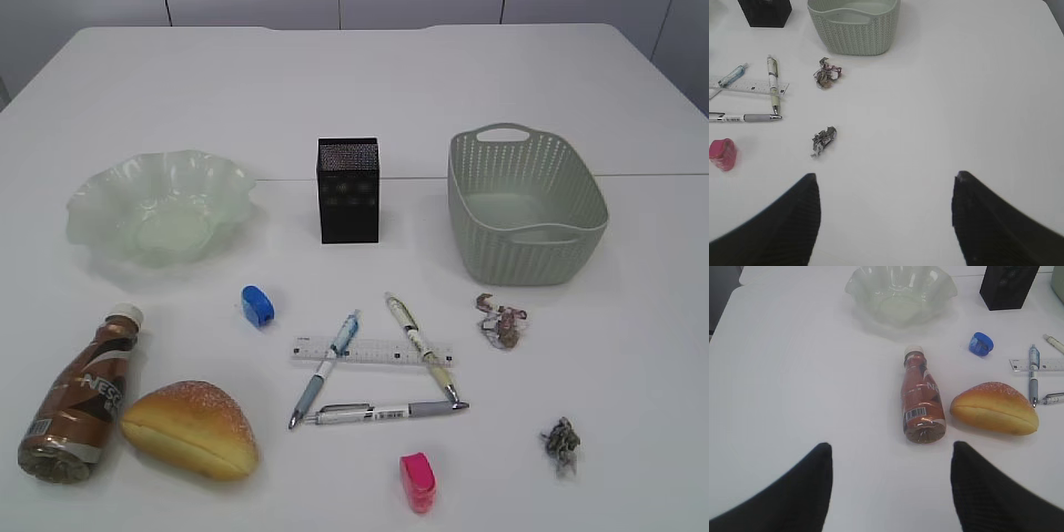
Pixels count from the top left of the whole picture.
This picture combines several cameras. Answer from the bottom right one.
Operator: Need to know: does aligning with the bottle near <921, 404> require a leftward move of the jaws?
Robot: no
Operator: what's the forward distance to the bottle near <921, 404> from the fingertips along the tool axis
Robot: ~8.9 in
